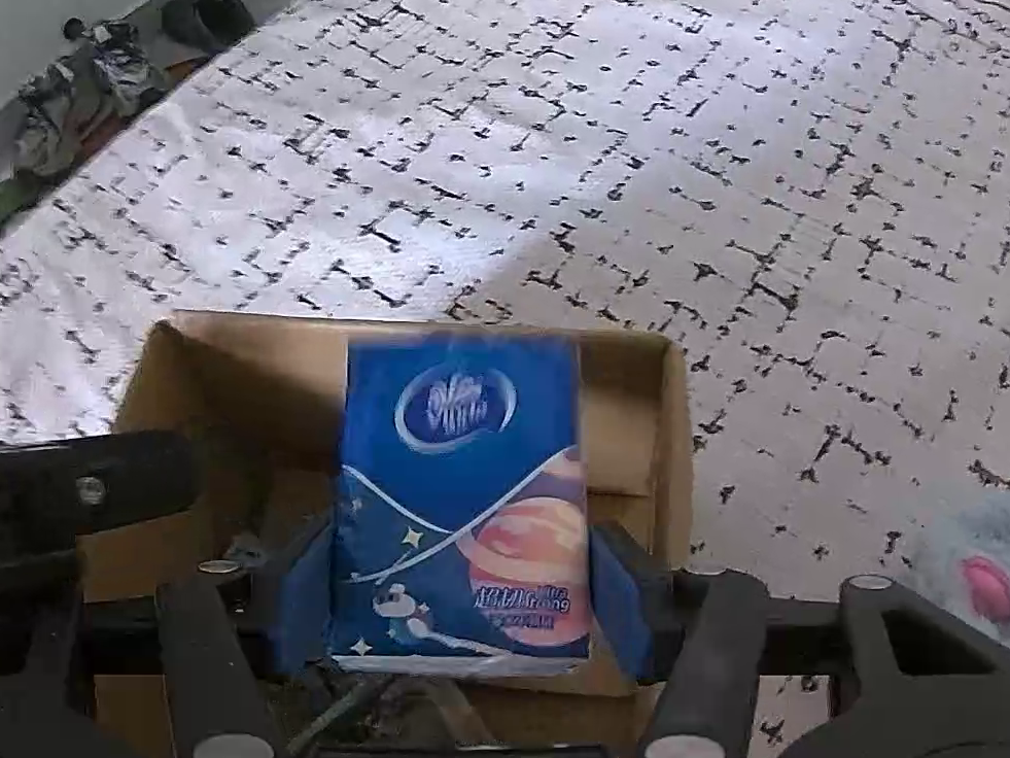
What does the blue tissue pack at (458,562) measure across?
4.5 centimetres
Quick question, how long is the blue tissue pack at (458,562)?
6.4 centimetres
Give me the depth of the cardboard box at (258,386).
24.4 centimetres
